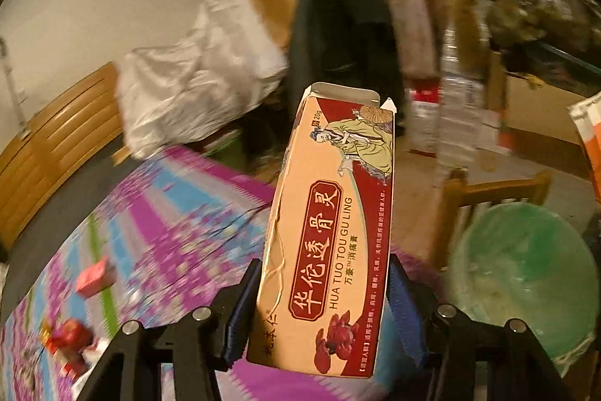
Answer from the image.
width across the tall tan-and-red carton (m): 0.051
distance between the bin located at (526, 272) and the bed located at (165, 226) (m): 0.751
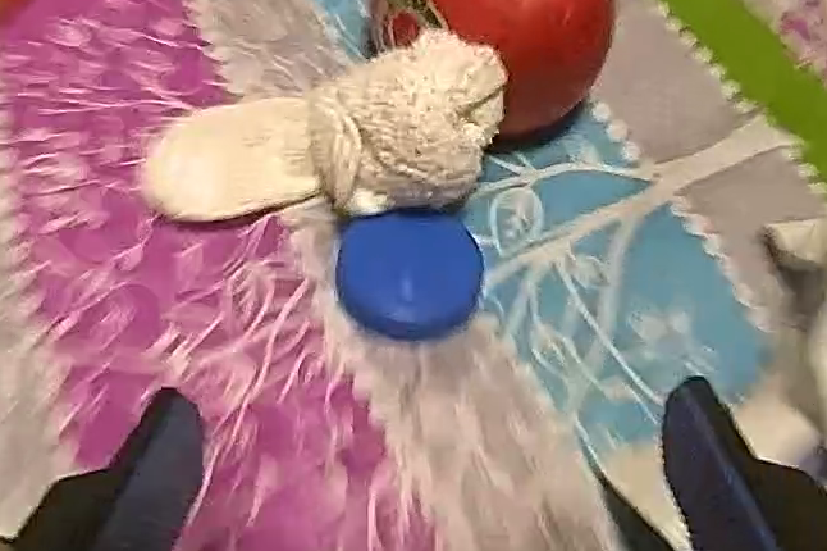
width across the blue cap (m): 0.039
distance between the white sock located at (351, 140) and the red apple located at (499, 5) (m): 0.056
